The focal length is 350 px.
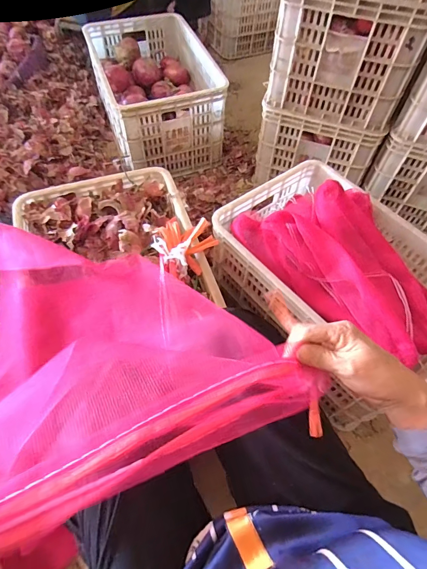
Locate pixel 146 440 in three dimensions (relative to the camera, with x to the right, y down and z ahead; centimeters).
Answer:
(-6.0, 14.1, 31.7)

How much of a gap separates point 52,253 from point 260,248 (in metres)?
0.40

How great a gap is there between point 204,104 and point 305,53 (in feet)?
1.12

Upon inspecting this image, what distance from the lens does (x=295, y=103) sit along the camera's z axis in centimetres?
97.3

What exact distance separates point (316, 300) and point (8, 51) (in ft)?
5.43

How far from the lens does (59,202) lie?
31.60 inches

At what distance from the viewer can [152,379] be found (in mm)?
369

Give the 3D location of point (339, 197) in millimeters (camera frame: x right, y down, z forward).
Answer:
(262, -182, 729)

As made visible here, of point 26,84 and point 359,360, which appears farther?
point 26,84

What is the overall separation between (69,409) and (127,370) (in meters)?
0.07

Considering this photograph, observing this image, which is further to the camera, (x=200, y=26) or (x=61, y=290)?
(x=200, y=26)

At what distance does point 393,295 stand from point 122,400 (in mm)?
527

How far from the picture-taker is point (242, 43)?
1685 mm

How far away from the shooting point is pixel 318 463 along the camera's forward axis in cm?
41.8

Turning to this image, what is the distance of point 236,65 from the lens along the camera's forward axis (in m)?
1.71

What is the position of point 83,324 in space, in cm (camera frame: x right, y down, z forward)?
(-23.2, 7.2, 62.3)

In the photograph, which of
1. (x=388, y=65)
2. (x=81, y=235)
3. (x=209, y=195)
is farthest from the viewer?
(x=209, y=195)

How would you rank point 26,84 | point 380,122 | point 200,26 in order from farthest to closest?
1. point 200,26
2. point 26,84
3. point 380,122

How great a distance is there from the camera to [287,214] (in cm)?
71.8

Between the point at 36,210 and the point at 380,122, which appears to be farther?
the point at 380,122

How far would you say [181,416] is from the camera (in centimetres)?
32.6

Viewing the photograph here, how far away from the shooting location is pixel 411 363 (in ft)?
1.94

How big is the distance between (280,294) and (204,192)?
636mm
